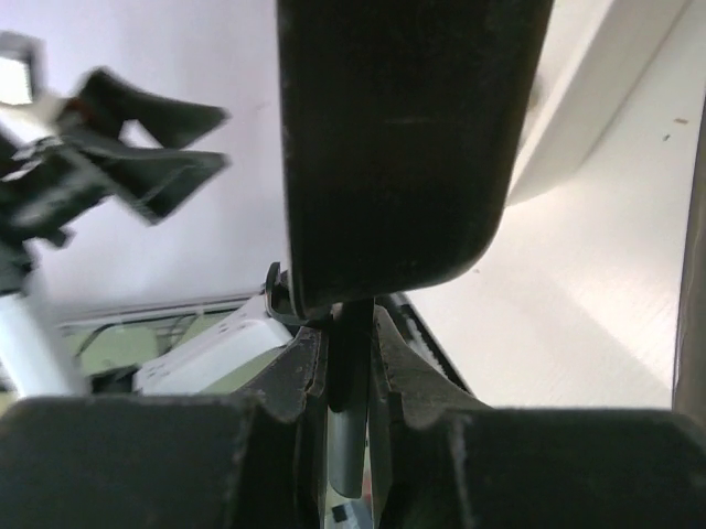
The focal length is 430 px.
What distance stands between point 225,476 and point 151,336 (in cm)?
88.4

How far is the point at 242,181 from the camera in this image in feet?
2.589

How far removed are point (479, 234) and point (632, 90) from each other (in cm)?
24.2

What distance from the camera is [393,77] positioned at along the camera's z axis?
0.072 metres

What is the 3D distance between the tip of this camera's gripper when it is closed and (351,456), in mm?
46

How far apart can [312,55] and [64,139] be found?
0.333m

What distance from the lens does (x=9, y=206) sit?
0.381 metres

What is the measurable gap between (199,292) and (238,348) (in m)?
0.420

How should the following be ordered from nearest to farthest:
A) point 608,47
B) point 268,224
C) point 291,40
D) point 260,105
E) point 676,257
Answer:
point 291,40 < point 608,47 < point 676,257 < point 260,105 < point 268,224

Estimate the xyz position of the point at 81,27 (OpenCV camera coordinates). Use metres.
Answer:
(-0.368, -0.317, 0.570)

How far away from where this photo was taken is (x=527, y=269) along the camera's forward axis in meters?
0.355

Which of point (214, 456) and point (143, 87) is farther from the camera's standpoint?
point (143, 87)

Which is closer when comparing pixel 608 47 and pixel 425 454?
pixel 425 454

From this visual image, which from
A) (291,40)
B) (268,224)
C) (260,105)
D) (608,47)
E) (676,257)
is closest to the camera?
(291,40)

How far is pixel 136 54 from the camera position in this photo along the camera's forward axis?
61.0 centimetres

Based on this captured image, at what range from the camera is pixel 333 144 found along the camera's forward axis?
0.077m

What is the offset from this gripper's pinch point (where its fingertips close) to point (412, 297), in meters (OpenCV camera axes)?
(0.070, 0.024, 0.384)

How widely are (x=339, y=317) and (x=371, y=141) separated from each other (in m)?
0.054

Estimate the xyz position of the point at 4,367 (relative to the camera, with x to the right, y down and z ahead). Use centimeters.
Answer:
(-36.5, 10.7, 44.3)

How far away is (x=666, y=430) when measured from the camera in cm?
3.3

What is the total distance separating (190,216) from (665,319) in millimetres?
742

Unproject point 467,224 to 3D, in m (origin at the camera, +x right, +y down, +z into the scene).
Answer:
(0.024, -0.009, 0.092)

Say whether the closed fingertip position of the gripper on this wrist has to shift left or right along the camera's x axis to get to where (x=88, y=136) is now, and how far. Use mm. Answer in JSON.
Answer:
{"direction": "left", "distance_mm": 204}

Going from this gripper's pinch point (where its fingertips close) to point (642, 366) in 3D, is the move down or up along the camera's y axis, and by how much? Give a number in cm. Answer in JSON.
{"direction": "down", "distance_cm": 4.8}

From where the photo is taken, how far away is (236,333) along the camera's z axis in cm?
53.3

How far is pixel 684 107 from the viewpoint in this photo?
0.782 ft

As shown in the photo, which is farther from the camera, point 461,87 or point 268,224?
point 268,224
